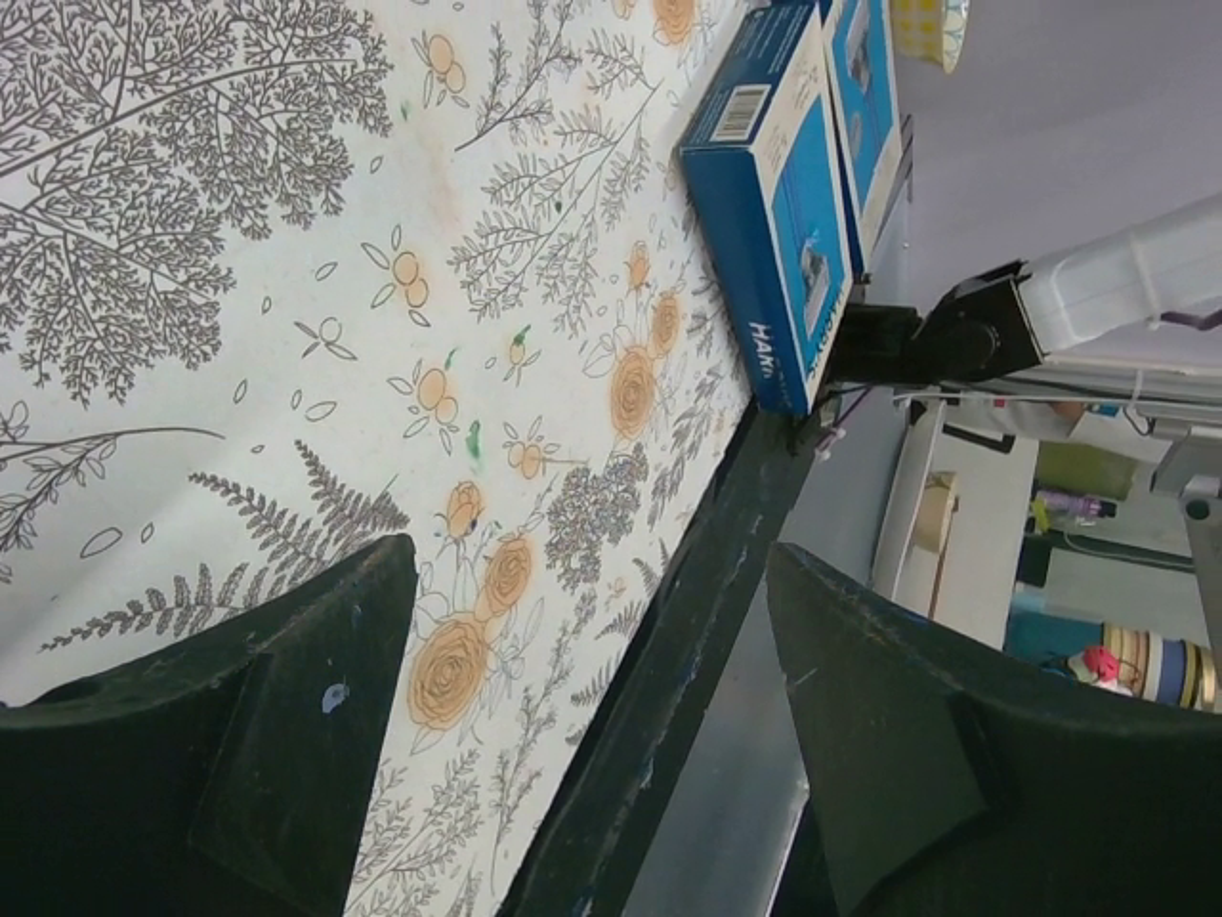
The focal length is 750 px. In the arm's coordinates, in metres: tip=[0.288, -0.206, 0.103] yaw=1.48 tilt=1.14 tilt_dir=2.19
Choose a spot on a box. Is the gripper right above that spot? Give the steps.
Box: pixel (757, 148)
Going straight down, the gripper lands at: (301, 491)
Error right in the picture: about 0.211 m
Error up in the picture: about 0.110 m
Picture right, in the arm's axes = (cos(yaw), sin(yaw)) = (cos(1.48), sin(1.48)) = (0.091, 0.996)
Picture up, in the arm's axes = (-sin(yaw), cos(yaw)) = (-0.996, 0.091)
Move = error right * picture right + error up * picture up = 0.211 * (0.091, 0.996) + 0.110 * (-0.996, 0.091) = (-0.090, 0.220) m
Target = tip + move = (0.288, -0.206) + (-0.090, 0.220) = (0.198, 0.014) m
Length of the move = sqrt((-0.090)^2 + 0.220^2) = 0.238 m
Lined up (within 0.02 m)? 0.238 >= 0.02, so no
